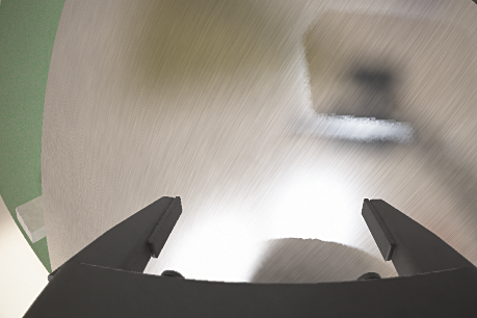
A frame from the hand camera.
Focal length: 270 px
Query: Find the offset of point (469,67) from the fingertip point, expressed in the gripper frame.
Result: 4.3 in to the right, then 2.4 in up, then 1.5 in forward.
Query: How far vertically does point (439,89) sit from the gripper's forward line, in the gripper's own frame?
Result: 1.8 in up.
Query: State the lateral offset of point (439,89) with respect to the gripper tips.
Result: 3.6 in to the right.
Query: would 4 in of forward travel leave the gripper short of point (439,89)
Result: No.
